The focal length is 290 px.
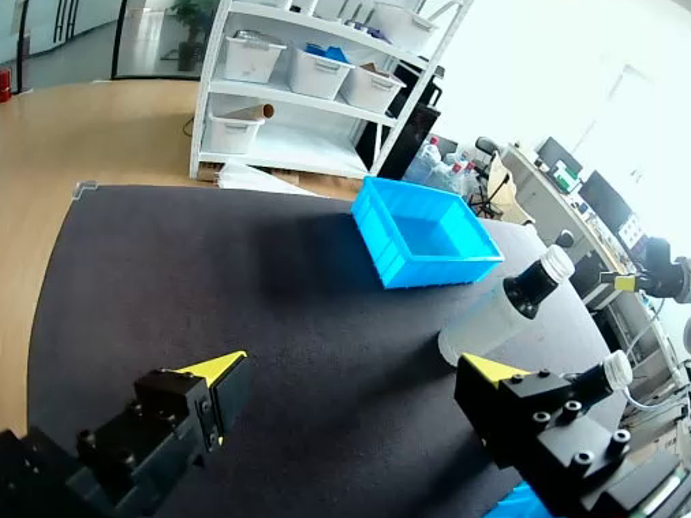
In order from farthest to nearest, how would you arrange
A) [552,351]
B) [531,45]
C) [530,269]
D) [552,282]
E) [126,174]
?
[531,45] → [126,174] → [552,351] → [530,269] → [552,282]

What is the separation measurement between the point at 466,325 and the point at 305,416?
214 mm

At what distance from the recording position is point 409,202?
0.50m

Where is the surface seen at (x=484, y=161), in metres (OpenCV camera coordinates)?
(1.356, -0.946, 2.473)

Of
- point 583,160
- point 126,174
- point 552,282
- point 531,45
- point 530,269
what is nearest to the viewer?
point 552,282

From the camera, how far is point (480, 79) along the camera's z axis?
186.6 centimetres

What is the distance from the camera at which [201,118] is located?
3.978 feet

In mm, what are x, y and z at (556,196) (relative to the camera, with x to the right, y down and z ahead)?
(1859, -543, 1995)

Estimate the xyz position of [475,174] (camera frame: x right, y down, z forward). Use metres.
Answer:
(1.067, -0.691, 2.115)

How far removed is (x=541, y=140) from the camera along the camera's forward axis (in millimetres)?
2362

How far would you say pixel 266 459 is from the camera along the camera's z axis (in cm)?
20.1

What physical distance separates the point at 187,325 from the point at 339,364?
0.538ft

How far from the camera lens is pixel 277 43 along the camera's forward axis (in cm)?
110.9

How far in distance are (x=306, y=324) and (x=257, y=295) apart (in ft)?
0.21

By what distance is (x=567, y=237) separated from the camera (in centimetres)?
145.4

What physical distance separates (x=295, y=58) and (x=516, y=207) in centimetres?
172.5

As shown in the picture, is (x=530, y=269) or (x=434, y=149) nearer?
(x=530, y=269)

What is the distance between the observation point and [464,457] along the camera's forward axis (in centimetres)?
26.1

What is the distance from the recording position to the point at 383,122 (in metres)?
1.50

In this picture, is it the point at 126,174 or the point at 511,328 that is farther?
the point at 126,174

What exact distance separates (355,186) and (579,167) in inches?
88.38

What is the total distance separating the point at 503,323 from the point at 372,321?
6.24 inches

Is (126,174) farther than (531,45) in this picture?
No
